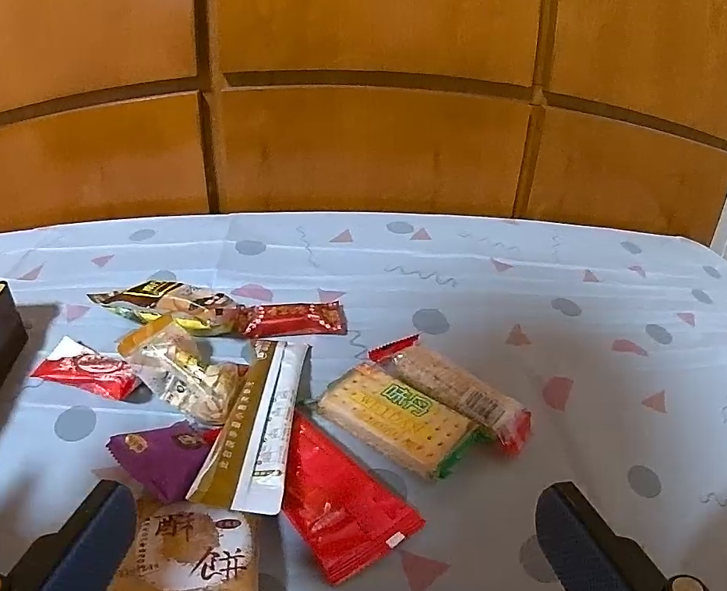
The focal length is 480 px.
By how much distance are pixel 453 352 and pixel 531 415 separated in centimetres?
7.7

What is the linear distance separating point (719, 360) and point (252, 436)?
1.403 ft

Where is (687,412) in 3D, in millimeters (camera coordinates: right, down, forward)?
(261, 85, 312)

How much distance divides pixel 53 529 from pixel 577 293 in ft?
1.54

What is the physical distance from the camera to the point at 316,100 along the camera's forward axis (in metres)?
0.50

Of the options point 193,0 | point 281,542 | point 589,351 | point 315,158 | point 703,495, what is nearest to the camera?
point 281,542

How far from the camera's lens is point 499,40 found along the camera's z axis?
47.3 centimetres

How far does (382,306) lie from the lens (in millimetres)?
399

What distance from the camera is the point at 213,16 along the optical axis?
43.4 cm

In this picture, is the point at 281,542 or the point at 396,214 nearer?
the point at 281,542

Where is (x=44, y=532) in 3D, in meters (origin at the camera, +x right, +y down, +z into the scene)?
(-0.172, 0.125, 0.193)

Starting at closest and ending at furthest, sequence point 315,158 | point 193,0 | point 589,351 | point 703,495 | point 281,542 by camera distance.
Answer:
point 281,542
point 703,495
point 589,351
point 193,0
point 315,158

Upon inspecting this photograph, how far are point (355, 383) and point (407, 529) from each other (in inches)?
4.05

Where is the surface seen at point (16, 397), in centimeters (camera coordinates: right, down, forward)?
(-24.7, 6.7, 27.2)

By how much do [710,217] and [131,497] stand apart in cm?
82.0

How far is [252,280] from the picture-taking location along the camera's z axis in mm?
416

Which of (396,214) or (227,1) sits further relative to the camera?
(396,214)

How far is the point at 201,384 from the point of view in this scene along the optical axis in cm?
27.1

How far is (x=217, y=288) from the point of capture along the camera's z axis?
40.1 cm

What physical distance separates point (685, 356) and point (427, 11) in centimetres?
43.1

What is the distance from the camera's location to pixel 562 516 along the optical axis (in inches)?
3.53

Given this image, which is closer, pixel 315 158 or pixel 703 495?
pixel 703 495

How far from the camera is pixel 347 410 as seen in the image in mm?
278
